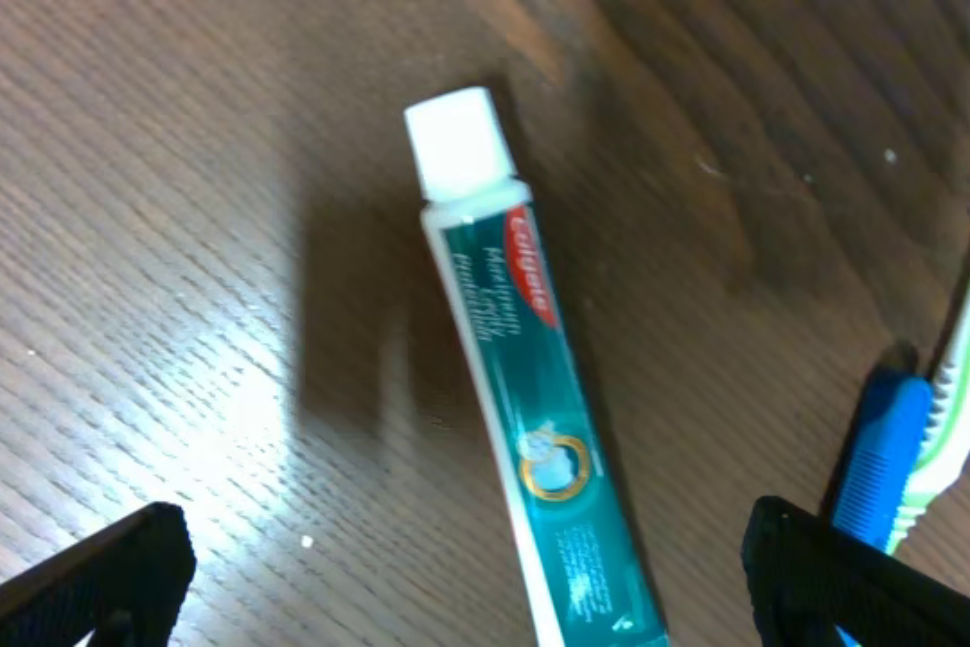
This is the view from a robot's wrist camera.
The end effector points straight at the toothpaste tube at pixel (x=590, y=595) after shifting 3 centimeters right and 4 centimeters down.
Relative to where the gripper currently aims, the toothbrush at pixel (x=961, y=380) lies 12 centimeters right and 0 centimeters up.
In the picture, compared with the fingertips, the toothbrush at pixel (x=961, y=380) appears higher.
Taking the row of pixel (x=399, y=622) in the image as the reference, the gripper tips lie above it.
